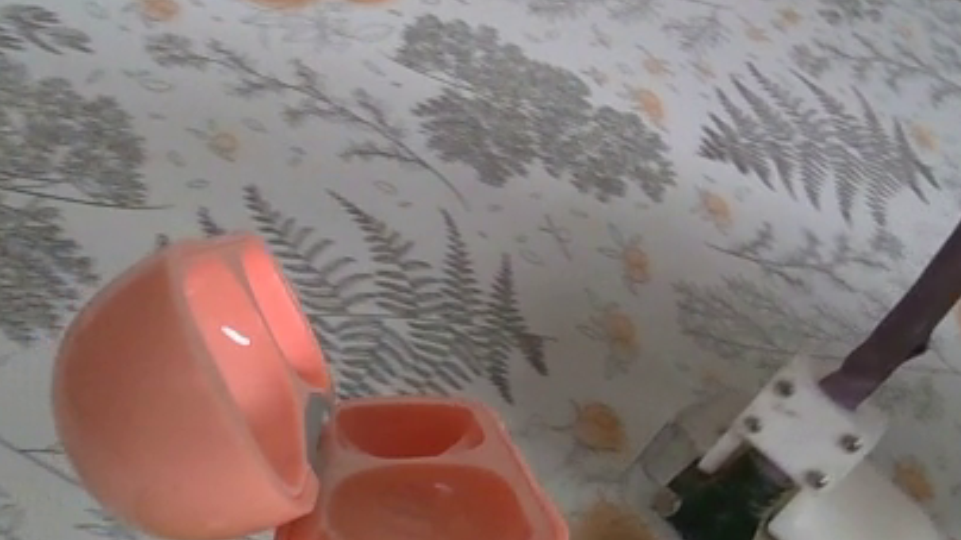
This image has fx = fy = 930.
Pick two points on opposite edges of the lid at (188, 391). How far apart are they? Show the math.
Physical span ≈ 2.1 cm
Edges: (140, 264), (243, 533)
Apparent span = sqrt((243 - 140)^2 + (533 - 264)^2) = 288 px
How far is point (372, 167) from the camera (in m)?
0.343
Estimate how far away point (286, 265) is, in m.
0.306
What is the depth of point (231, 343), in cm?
7.4
